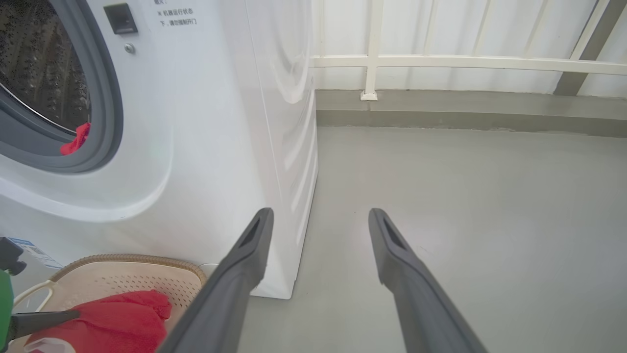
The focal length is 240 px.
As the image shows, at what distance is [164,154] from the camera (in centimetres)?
25.9

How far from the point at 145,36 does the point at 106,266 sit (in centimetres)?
39.6

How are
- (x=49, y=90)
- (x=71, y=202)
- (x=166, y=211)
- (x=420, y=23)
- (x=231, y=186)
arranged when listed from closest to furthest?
(x=231, y=186)
(x=166, y=211)
(x=71, y=202)
(x=49, y=90)
(x=420, y=23)

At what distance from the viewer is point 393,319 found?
0.408 m

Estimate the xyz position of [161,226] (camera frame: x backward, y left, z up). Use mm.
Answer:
(-322, 204, -69)

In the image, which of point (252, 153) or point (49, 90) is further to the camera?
point (49, 90)

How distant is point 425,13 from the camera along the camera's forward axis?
818mm

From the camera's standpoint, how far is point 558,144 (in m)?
0.769

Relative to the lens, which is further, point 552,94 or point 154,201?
point 552,94

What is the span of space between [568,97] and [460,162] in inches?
27.32

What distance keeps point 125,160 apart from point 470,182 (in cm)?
77.2

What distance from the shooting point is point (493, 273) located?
1.501 feet

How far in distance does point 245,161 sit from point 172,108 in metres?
0.076

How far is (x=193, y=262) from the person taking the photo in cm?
37.3

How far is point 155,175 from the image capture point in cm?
28.4

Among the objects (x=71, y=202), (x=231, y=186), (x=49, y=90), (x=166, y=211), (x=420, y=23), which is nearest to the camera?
(x=231, y=186)

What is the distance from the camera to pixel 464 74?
3.168 ft

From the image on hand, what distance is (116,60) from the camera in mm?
203

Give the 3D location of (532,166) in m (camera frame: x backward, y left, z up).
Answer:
(-0.692, -0.661, 0.026)

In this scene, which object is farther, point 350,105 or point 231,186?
point 350,105

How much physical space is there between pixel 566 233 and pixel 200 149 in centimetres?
75.0

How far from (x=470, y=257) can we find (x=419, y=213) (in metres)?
0.142

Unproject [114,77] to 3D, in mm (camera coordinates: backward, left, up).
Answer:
(-217, 184, 92)
